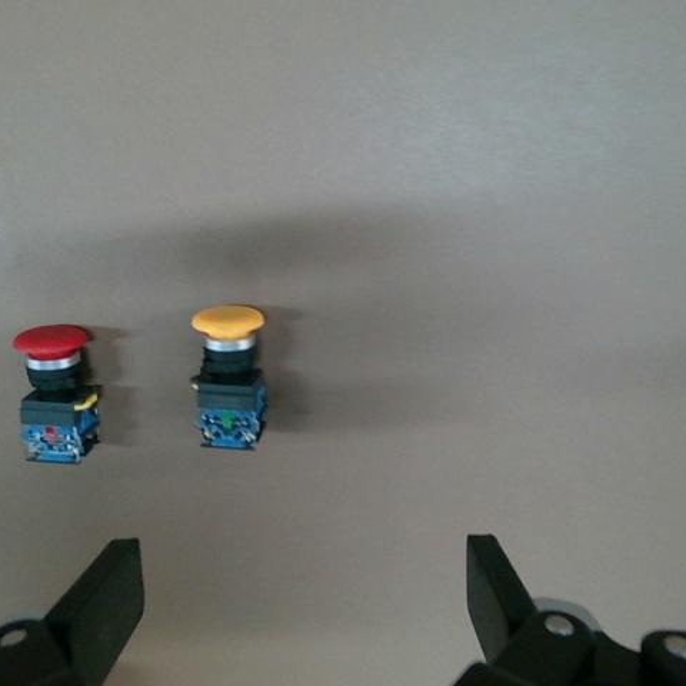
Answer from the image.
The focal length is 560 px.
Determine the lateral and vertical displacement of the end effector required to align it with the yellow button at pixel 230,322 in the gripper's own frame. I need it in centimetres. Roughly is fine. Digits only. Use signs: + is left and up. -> [5, 6]
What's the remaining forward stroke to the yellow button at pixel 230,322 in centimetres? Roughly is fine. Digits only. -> 14
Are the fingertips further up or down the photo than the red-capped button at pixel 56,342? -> down
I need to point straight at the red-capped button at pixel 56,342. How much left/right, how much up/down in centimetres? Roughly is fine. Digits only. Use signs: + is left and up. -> [15, 4]
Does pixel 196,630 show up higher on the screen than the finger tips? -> no
